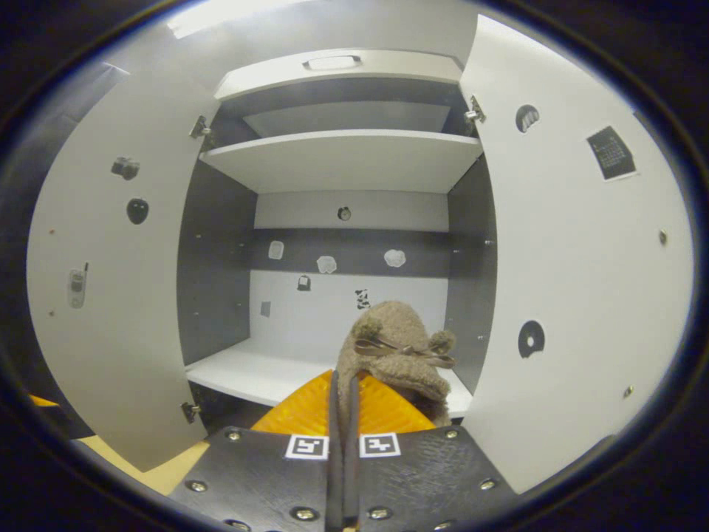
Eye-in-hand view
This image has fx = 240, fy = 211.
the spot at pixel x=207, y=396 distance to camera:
326 mm.
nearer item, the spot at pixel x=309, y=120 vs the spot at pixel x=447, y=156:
The spot at pixel x=447, y=156.
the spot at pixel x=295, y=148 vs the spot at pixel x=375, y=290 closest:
The spot at pixel x=295, y=148.
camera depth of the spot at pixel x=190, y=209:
326 mm.
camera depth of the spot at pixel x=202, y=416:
289 mm.
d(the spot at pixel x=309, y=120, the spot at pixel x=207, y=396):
712 mm.
